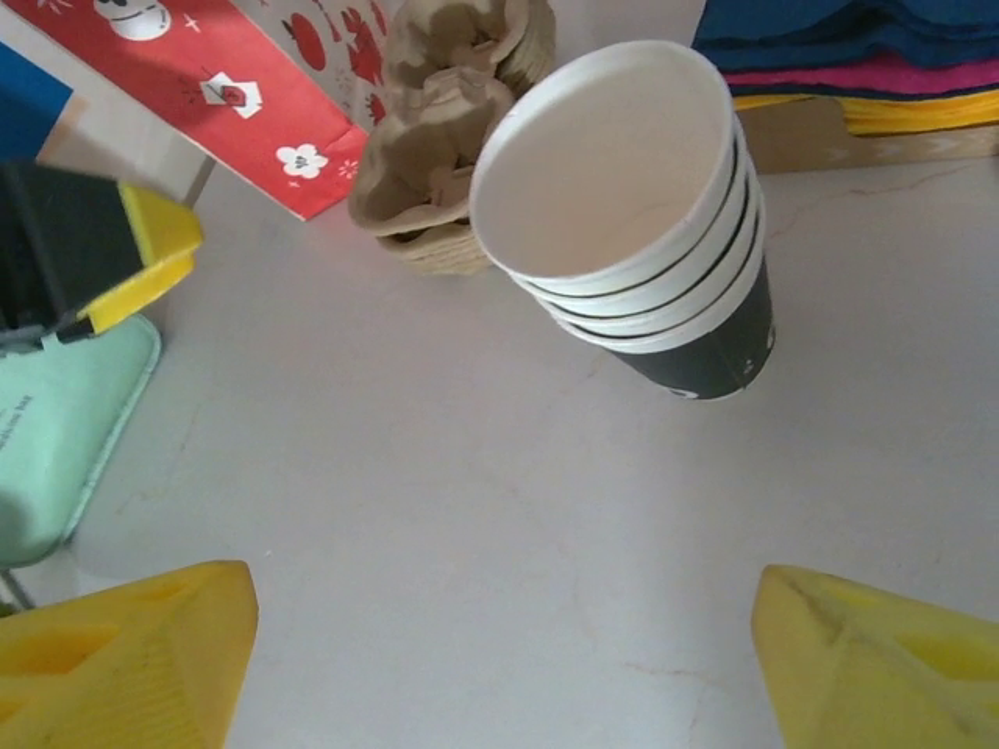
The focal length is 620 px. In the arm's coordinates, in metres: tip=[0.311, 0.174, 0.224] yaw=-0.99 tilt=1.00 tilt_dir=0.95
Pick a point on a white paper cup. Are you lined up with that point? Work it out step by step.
White paper cup: at (601, 178)
Going straight down, the gripper lands at: (749, 636)
Error right in the picture ~ 0.001 m
Error up in the picture ~ 0.131 m
Picture right, in the arm's axes = (cos(yaw), sin(yaw)) = (cos(-0.99), sin(-0.99)) = (0.549, -0.836)
Picture up, in the arm's axes = (-sin(yaw), cos(yaw)) = (0.836, 0.549)
Move = error right * picture right + error up * picture up = 0.001 * (0.549, -0.836) + 0.131 * (0.836, 0.549) = (0.110, 0.071) m
Target = tip + move = (0.311, 0.174) + (0.110, 0.071) = (0.421, 0.245) m
Distance to move = sqrt(0.110**2 + 0.071**2) = 0.131 m
Lined up (within 0.02 m)? 0.131 >= 0.02, so no
